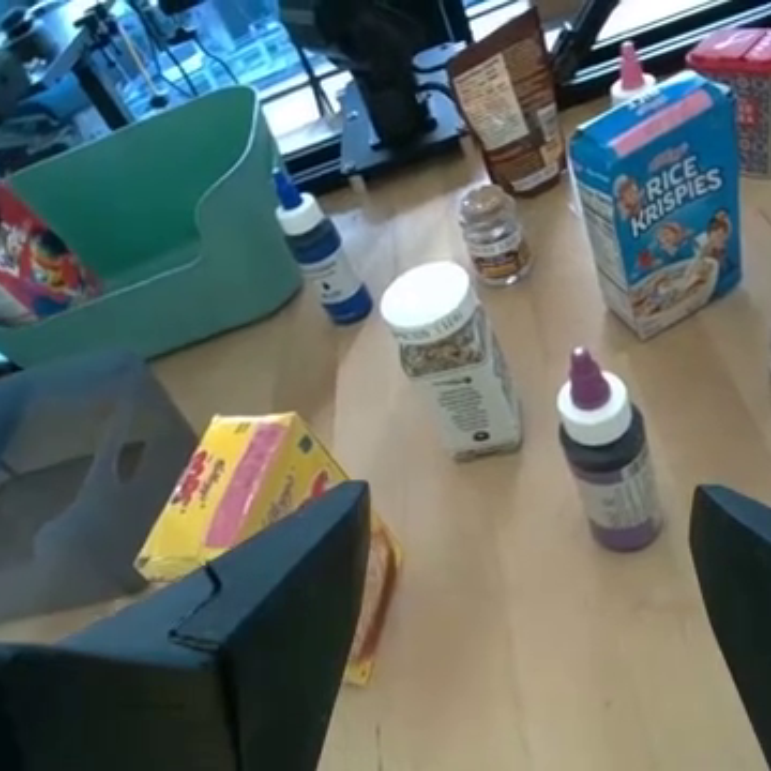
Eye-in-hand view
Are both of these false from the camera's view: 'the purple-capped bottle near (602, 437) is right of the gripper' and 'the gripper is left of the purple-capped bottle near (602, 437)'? No.
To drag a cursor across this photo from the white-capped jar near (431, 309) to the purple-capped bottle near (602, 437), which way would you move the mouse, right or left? Right.
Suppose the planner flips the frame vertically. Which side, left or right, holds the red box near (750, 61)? Right.
